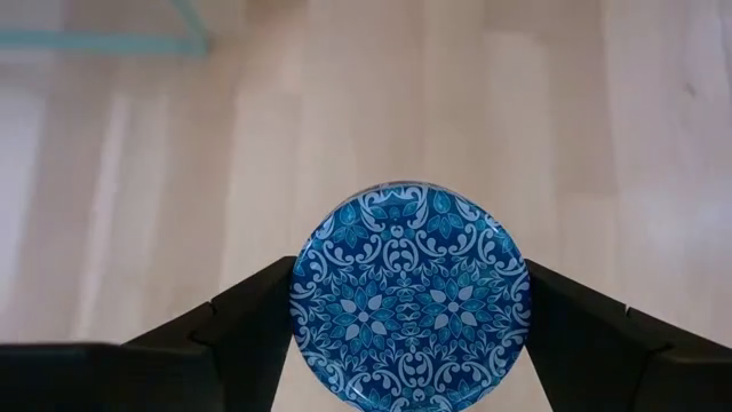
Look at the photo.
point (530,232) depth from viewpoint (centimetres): 26.1
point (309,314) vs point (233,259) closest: point (309,314)
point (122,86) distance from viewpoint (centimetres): 27.8
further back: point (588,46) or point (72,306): point (588,46)
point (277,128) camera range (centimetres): 27.4
